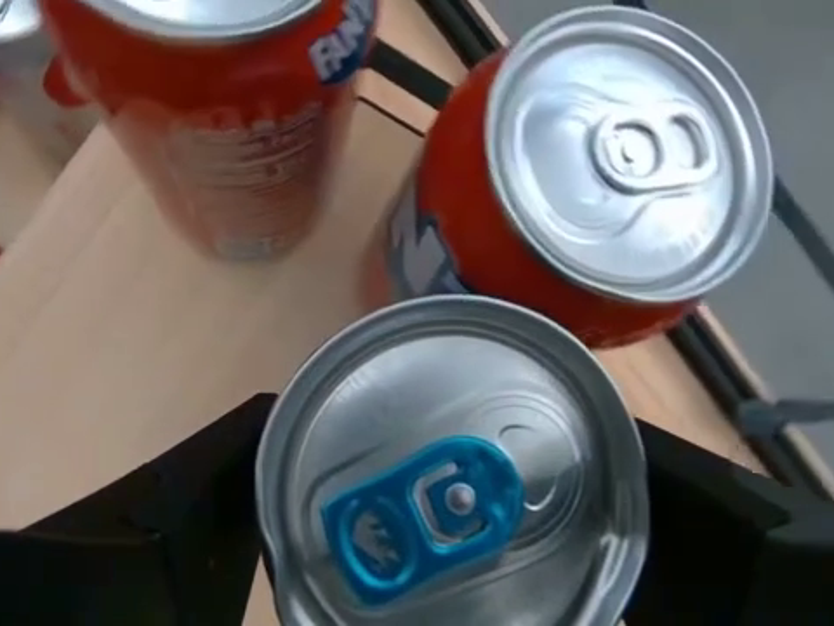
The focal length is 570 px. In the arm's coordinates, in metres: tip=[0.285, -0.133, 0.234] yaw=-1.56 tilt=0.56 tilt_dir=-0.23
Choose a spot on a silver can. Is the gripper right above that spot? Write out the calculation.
Silver can: at (452, 479)
Where the gripper would land: (426, 411)
Gap right in the image ≈ -0.004 m
Gap up in the image ≈ -0.009 m
Image right, in the arm's axes = (cos(yaw), sin(yaw)) = (cos(-1.56), sin(-1.56)) = (0.011, -1.000)
Image up, in the arm's axes = (-sin(yaw), cos(yaw)) = (1.000, 0.011)
Move = gap right × image right + gap up × image up = -0.004 × (0.011, -1.000) + (-0.009) × (1.000, 0.011) = (-0.009, 0.004) m
Target = tip + move = (0.285, -0.133) + (-0.009, 0.004) = (0.276, -0.129) m
Distance to move = √((-0.009)² + 0.004²) = 0.010 m
Lined up (within 0.02 m)? 0.010 < 0.02, so yes
